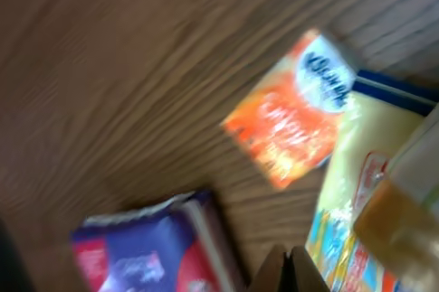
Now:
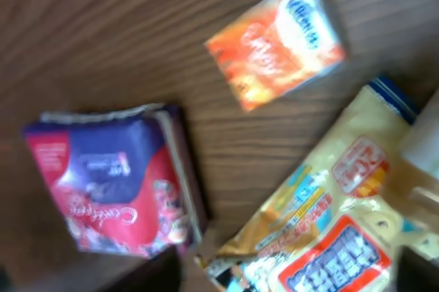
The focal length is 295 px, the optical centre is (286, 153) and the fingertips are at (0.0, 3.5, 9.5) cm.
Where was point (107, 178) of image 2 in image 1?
[142, 284]
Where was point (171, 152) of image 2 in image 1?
[205, 245]
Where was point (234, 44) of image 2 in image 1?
[253, 119]
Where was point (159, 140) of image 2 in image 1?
[189, 235]
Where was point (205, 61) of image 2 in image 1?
[227, 140]
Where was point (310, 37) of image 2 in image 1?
[339, 93]
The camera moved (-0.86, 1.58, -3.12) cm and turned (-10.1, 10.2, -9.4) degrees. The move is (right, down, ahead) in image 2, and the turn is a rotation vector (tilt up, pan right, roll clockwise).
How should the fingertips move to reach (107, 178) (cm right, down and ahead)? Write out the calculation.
Match in image 1: (142, 284)
Lens distortion: small
With the camera's turn undone = (142, 284) rotated by (10.1, -10.2, 9.4) degrees = (64, 207)
Parallax in x = 64 − 107 = -43 px
Pixels from centre = 64 − 286 = -222 px
Depth = (focal length × move right − pixels from centre × move ahead) / parallax = (295 × (-0.86) − (-222) × (-3.12)) / (-43) = (-253.7 − 692.64) / (-43) = -946.34 / (-43) = 22.0 cm
Right of the camera ≈ -13.5 cm
Down from the camera ≈ 1.9 cm
From the fingertips = (right, down, depth) − fingertips = (-13.5, 1.9, 22.0) − (0.0, 3.5, 9.5) = (-13.5, -1.6, 12.5) cm
Between the fingers? no
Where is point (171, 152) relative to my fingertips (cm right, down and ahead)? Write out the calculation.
Match in image 1: (205, 245)
Lens distortion: small
With the camera's turn undone = (205, 245) rotated by (10.1, -10.2, 9.4) degrees = (139, 176)
Parallax in x = 139 − 171 = -32 px
Pixels from centre = 139 − 286 = -147 px
Depth = (focal length × move right − pixels from centre × move ahead) / parallax = (295 × (-0.86) − (-147) × (-3.12)) / (-32) = (-253.7 − 458.64) / (-32) = -712.34 / (-32) = 22.3 cm
Right of the camera = (x − centre x) × depth / focal length = (171 − 286) × 22.3 / 295 = -8.7 cm
Down from the camera = (y − centre y) × depth / focal length = (152 − 153) × 22.3 / 295 = -0.1 cm
From the fingertips = (right, down, depth) − fingertips = (-8.7, -0.1, 22.3) − (0.0, 3.5, 9.5) = (-8.7, -3.6, 12.8) cm
Between the fingers? no
